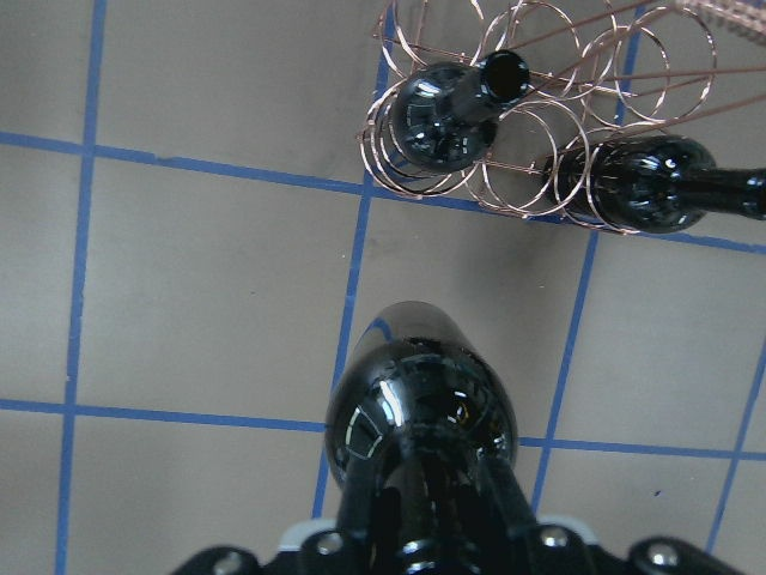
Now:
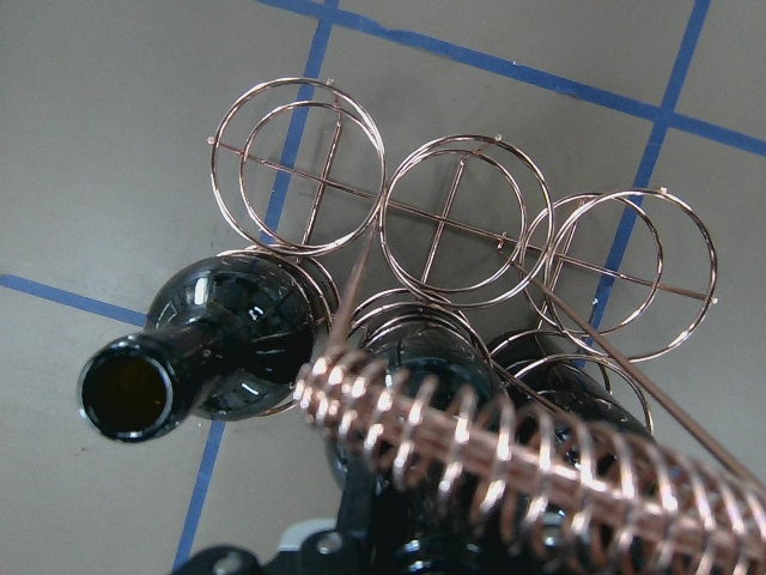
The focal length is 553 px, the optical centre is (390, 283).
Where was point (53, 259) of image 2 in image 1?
[209, 138]
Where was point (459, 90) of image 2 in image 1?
out of view
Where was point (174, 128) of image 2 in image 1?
[296, 19]
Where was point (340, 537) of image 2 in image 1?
on the gripper
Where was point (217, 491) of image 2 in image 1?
[361, 307]
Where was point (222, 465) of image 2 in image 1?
[363, 286]
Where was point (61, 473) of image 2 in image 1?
[236, 316]
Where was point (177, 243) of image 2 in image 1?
[309, 112]
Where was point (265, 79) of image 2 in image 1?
out of view
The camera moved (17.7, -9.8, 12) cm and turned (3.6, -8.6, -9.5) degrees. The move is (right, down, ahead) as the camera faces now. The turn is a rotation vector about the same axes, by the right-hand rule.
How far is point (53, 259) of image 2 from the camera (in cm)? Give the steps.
In image 1: (209, 138)
Lens distortion: small
Without the rotation = (209, 138) rotated by (-3.6, 8.6, 9.5) degrees = (321, 159)
Parallax in x = 321 - 53 = 268 px
Pixels from centre = 321 - 390 = -69 px
Depth = (focal length * move right - pixels from centre * move ahead) / parallax = (553 * 17.7 - (-69) * 12) / 268 = (9788.1 - (-828)) / 268 = 10616.1 / 268 = 39.6 cm
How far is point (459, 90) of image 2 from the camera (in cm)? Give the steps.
In image 1: out of view, so can't triangulate
Estimated depth: about 37.2 cm
